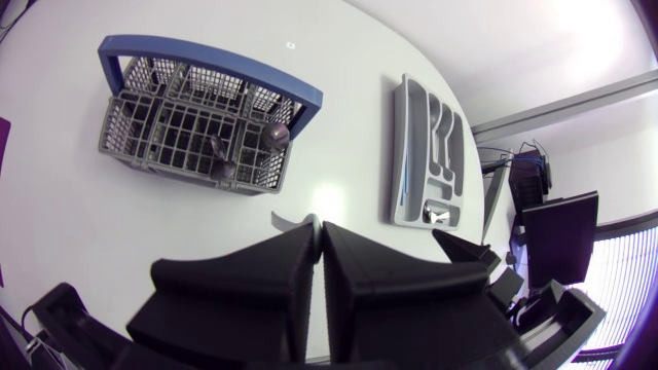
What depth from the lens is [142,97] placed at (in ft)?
0.620

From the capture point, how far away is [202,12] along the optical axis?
0.349m

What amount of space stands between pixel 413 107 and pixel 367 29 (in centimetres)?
25.8

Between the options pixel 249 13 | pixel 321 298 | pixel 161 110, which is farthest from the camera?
pixel 249 13

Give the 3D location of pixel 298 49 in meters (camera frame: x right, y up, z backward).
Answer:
(-0.043, 0.246, -0.442)

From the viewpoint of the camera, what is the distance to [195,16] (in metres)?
0.342

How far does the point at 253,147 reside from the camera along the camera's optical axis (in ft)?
0.825

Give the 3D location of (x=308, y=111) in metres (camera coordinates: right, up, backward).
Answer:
(-0.009, 0.049, -0.198)

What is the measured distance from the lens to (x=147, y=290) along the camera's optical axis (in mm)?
242

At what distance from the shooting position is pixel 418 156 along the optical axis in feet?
1.708

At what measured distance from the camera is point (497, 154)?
1.116 m

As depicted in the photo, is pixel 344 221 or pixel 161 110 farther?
pixel 344 221

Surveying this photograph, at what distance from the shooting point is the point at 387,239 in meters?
0.464

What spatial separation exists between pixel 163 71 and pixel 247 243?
27.0cm

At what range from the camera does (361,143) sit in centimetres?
47.4

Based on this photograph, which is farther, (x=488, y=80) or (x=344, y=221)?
(x=488, y=80)

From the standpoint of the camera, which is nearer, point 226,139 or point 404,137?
point 226,139

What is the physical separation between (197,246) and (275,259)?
1.011 feet

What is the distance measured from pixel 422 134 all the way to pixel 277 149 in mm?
416

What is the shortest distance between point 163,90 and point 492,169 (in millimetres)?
1569

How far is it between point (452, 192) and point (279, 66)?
0.524 meters

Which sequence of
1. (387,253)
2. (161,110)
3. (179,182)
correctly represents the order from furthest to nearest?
(179,182) → (161,110) → (387,253)

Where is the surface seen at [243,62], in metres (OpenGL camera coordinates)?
(-0.055, 0.077, -0.151)
